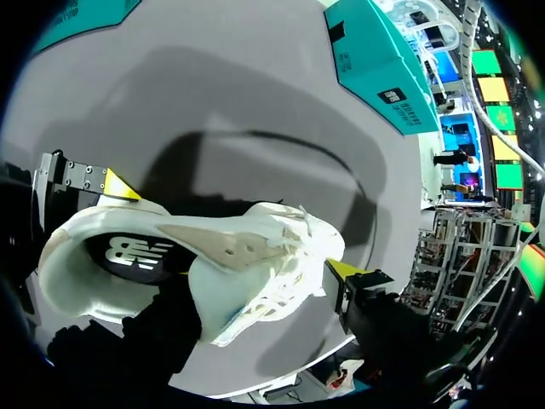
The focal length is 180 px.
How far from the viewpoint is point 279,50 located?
0.22 m

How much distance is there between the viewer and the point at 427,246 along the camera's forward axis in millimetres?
1513

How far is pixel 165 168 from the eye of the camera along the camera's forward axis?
0.15m

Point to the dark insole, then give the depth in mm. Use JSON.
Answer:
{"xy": [136, 254], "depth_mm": 106}

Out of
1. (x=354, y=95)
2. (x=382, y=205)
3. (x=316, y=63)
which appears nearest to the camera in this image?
(x=316, y=63)

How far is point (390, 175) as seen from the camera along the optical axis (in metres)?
0.40

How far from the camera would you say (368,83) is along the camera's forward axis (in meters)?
0.26

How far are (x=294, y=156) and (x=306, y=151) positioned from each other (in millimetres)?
24

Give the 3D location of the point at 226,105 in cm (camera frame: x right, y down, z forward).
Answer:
(-5.8, -10.4, 18.3)

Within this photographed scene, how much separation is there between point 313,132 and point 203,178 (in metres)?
0.17

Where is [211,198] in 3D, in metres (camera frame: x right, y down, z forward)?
(-0.067, 0.002, 0.180)

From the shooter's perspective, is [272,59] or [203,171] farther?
[272,59]

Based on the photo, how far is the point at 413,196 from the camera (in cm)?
52.6

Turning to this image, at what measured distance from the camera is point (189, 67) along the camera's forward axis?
0.506 feet

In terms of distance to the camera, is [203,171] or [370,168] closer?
[203,171]

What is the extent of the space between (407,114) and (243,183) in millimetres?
436

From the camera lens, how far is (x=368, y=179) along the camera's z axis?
33.2 cm

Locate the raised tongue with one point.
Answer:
(218, 291)

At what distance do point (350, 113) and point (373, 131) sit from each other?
0.297 feet
